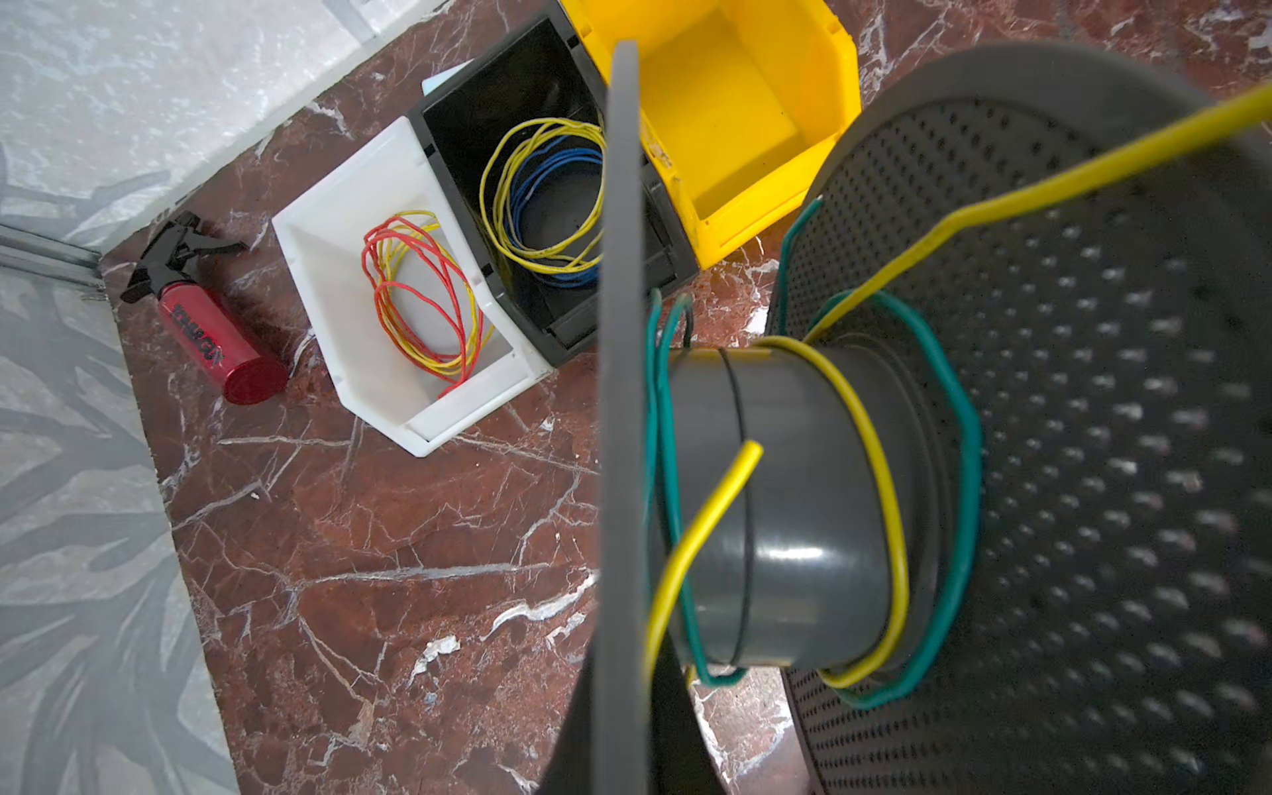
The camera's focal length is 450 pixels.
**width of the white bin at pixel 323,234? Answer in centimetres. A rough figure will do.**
12 centimeters

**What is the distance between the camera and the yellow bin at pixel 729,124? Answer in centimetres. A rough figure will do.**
33 centimeters

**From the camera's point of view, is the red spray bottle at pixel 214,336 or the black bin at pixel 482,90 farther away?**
the red spray bottle

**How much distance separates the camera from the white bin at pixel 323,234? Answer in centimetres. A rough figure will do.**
33 centimeters

